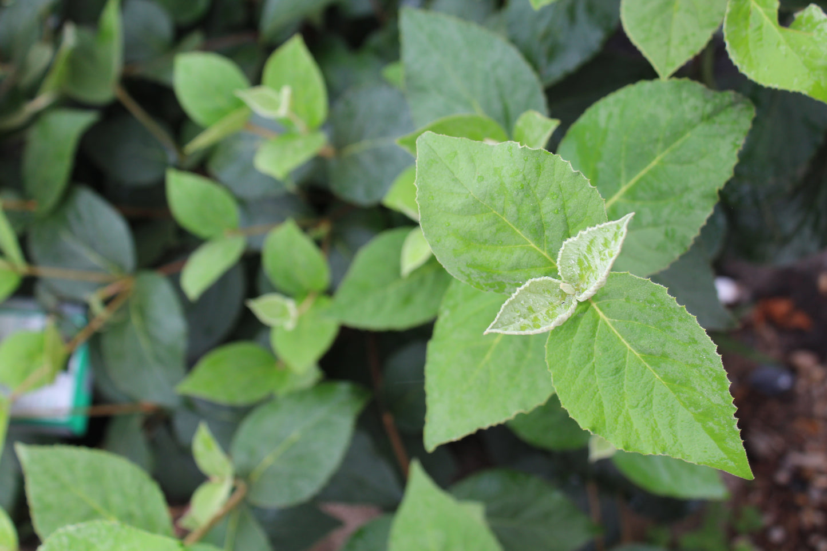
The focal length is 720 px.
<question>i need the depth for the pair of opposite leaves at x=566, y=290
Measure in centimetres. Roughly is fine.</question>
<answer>23 centimetres</answer>
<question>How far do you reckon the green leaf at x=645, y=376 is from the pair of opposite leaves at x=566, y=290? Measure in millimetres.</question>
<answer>36 millimetres</answer>
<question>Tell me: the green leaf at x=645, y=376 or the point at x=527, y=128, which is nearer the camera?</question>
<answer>The green leaf at x=645, y=376</answer>
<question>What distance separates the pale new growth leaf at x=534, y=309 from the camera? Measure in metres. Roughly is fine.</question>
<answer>0.23 metres</answer>
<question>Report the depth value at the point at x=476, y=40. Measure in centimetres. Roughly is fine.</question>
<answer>33 centimetres</answer>
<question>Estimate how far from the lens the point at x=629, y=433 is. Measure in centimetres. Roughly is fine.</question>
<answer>22 centimetres</answer>
